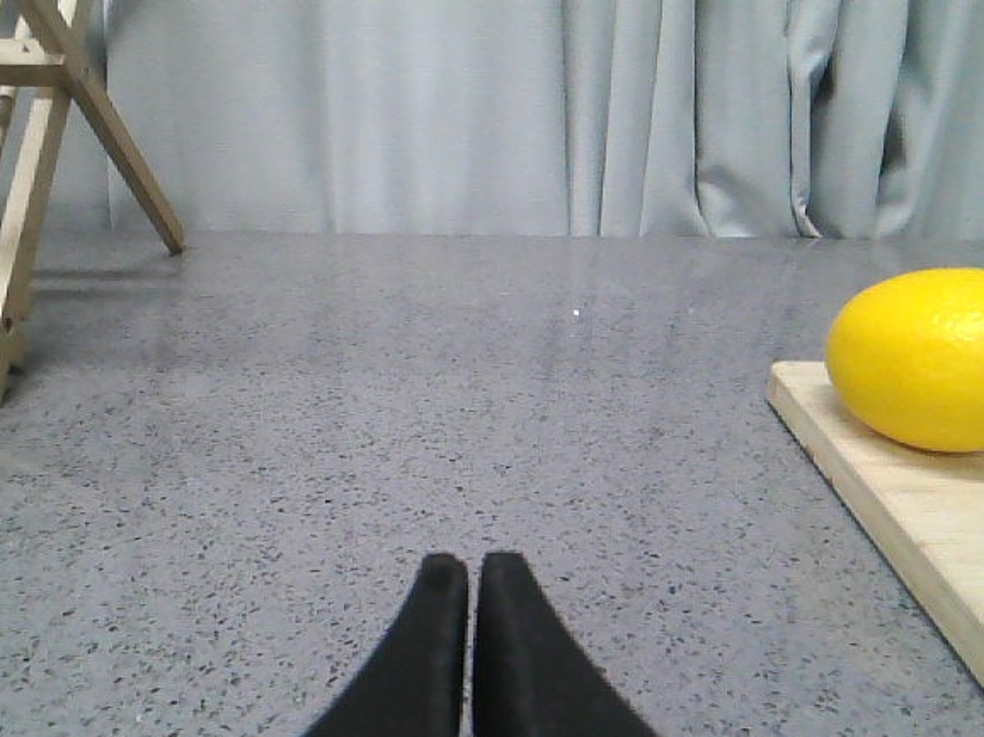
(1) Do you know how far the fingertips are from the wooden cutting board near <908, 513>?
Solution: 8.2in
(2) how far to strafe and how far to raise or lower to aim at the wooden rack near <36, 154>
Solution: Left by 8.2in, then up by 1.1in
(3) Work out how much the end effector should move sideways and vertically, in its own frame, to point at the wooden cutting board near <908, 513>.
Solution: Right by 5.6in, then down by 2.6in
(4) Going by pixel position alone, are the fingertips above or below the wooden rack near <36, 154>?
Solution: Below
